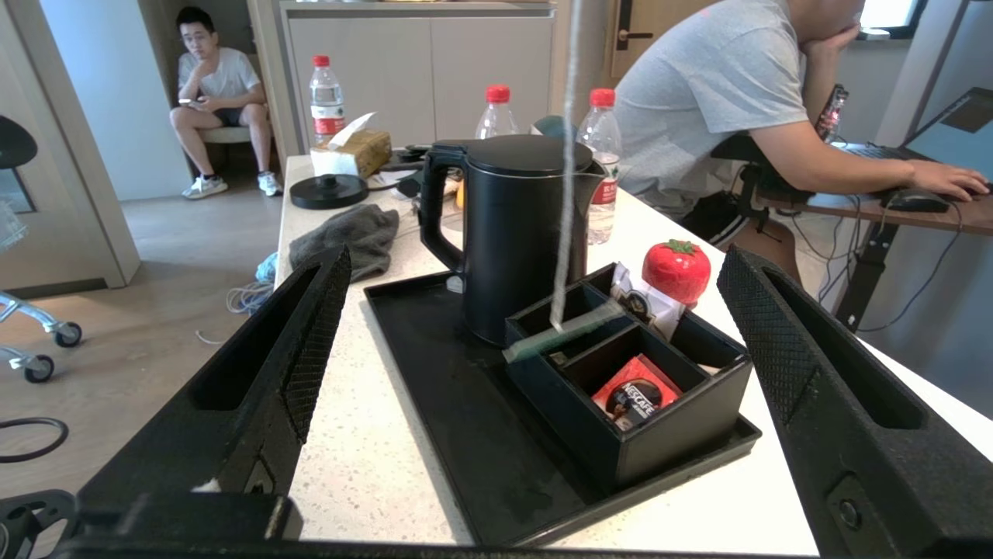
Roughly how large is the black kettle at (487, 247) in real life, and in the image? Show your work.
Physical span ≈ 20.9 cm
Edges: (481, 338), (496, 136)
Apparent span = √((496 − 481)² + (338 − 136)²) = 203 px
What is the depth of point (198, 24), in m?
2.91
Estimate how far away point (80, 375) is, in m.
1.85
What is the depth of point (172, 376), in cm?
180.3
